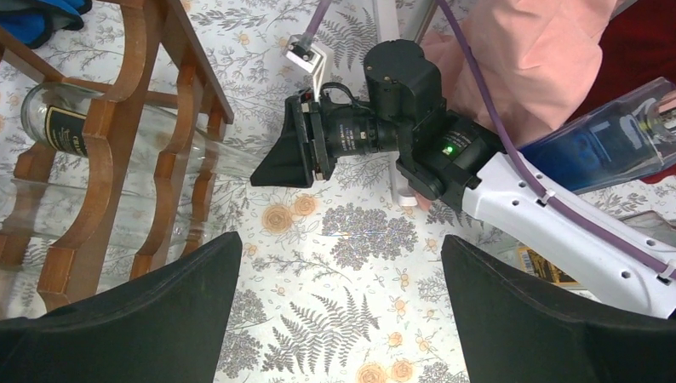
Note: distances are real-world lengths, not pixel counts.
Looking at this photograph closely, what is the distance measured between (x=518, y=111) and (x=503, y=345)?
268 mm

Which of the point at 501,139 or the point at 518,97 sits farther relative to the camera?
the point at 501,139

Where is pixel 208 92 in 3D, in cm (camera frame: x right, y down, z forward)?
(-13.9, -10.7, 39.7)

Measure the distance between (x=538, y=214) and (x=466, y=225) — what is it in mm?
220

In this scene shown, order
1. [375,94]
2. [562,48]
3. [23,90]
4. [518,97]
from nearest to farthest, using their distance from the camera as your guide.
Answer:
[562,48], [518,97], [375,94], [23,90]

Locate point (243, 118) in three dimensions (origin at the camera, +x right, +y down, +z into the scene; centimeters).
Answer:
(-13.1, -10.2, 51.7)

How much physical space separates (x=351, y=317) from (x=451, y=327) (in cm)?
13.6

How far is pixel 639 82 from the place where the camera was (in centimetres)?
46.5

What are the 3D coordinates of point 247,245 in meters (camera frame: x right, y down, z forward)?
(-0.118, 0.071, 0.482)

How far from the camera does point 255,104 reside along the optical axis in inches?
20.58

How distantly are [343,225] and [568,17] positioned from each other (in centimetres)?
34.2

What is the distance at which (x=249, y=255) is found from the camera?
0.48 metres

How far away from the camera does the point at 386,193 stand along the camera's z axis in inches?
20.15

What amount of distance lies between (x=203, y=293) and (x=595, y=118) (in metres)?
0.30

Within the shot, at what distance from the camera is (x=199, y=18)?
542 millimetres

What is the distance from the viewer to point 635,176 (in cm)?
26.1

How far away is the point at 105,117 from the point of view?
23.3 cm

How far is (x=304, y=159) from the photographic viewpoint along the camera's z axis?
40.1 centimetres

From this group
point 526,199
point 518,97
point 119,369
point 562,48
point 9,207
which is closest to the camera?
point 119,369

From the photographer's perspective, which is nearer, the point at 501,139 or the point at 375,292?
the point at 501,139

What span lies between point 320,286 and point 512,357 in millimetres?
408

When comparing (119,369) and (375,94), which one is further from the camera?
(375,94)

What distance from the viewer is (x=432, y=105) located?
0.34 m
